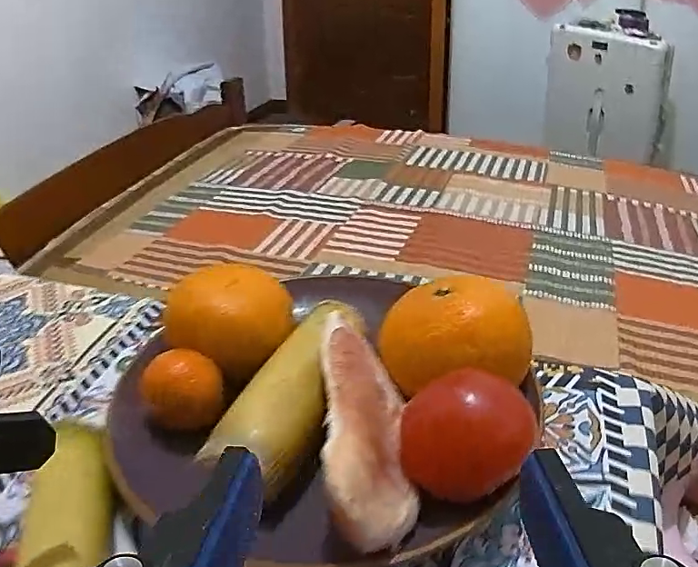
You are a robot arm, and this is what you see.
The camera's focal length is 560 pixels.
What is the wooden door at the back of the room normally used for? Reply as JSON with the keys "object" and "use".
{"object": "door", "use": "entering and leaving a room, or closing it off"}
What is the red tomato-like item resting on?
A dark round plate
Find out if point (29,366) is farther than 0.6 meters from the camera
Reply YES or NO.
NO
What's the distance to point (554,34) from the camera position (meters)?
1.500
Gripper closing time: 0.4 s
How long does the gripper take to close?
The gripper takes 0.4 s to close.
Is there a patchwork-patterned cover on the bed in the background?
Yes, there is
